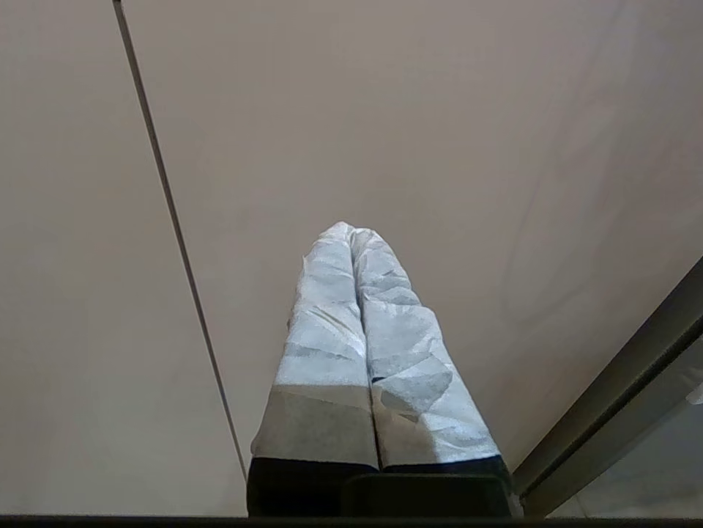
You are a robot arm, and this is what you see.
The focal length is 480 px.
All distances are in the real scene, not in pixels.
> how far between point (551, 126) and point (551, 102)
roughly 0.030 meters
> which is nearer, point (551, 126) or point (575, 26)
point (575, 26)
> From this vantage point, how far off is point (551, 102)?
roughly 0.522 meters
